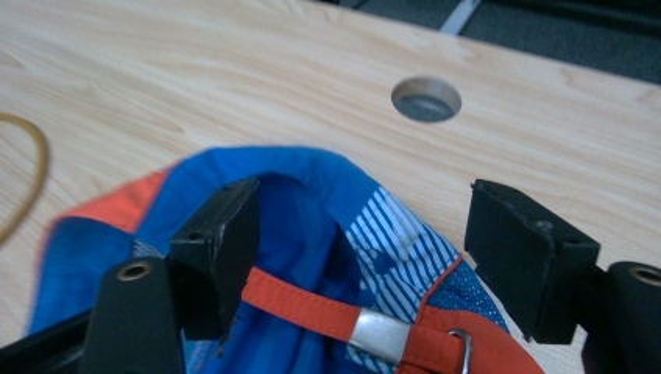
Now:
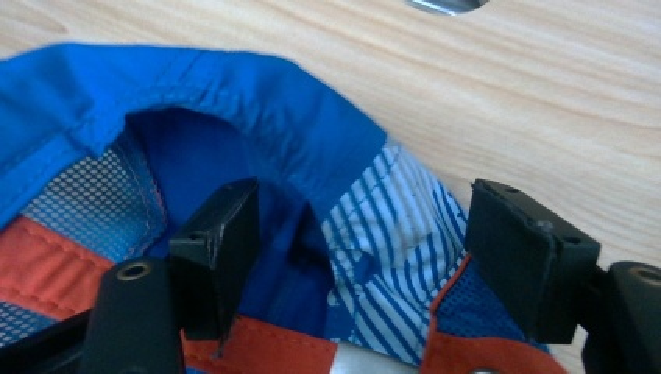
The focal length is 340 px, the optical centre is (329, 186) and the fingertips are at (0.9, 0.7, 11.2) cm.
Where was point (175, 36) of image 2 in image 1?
[252, 134]
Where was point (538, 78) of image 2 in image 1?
[488, 165]
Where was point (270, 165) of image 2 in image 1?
[315, 204]
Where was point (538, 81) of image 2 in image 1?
[488, 167]
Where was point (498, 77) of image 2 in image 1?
[462, 163]
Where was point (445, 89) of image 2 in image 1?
[427, 171]
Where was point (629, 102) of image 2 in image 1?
[546, 180]
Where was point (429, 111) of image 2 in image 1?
[417, 185]
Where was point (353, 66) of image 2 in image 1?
[368, 155]
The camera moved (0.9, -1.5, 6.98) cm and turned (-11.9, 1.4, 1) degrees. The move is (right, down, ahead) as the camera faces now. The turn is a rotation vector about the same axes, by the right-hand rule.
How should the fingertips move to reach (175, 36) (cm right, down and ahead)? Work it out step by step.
Match in image 1: (252, 134)
Lens distortion: small
Corrected for the turn = (252, 134) rotated by (11.9, -1.4, -1) degrees = (237, 59)
Shift in x = 237 − 175 = 62 px
Pixels from centre = 237 − 329 = -92 px
Depth = (focal length × move right − pixels from centre × move ahead) ÷ shift = (340 × 0.9 − (-92) × 6.98) ÷ 62 = (306 − (-642.16)) ÷ 62 = 948.16 ÷ 62 = 15.3 cm
Right of the camera = (x − centre x) × depth ÷ focal length = (175 − 329) × 15.3 ÷ 340 = -6.9 cm
Down from the camera = (y − centre y) × depth ÷ focal length = (36 − 186) × 15.3 ÷ 340 = -6.8 cm
Offset = (right, down, depth) − fingertips = (-6.9, -6.8, 15.3) − (0.9, 0.7, 11.2) = (-7.8, -7.5, 4.1) cm
If I closed now, would that point be between the fingertips? no
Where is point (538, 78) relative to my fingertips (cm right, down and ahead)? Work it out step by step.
Match in image 1: (488, 165)
Lens distortion: small
Corrected for the turn = (488, 165) rotated by (11.9, -1.4, -1) degrees = (482, 90)
Shift in x = 482 − 538 = -56 px
Pixels from centre = 482 − 329 = 153 px
Depth = (focal length × move right − pixels from centre × move ahead) ÷ shift = (340 × 0.9 − 153 × 6.98) ÷ (-56) = (306 − 1067.94) ÷ (-56) = -761.94 ÷ (-56) = 13.6 cm
Right of the camera = (x − centre x) × depth ÷ focal length = (538 − 329) × 13.6 ÷ 340 = 8.4 cm
Down from the camera = (y − centre y) × depth ÷ focal length = (78 − 186) × 13.6 ÷ 340 = -4.3 cm
Offset = (right, down, depth) − fingertips = (8.4, -4.3, 13.6) − (0.9, 0.7, 11.2) = (7.5, -5.0, 2.4) cm
If I closed now, would that point be between the fingertips? no
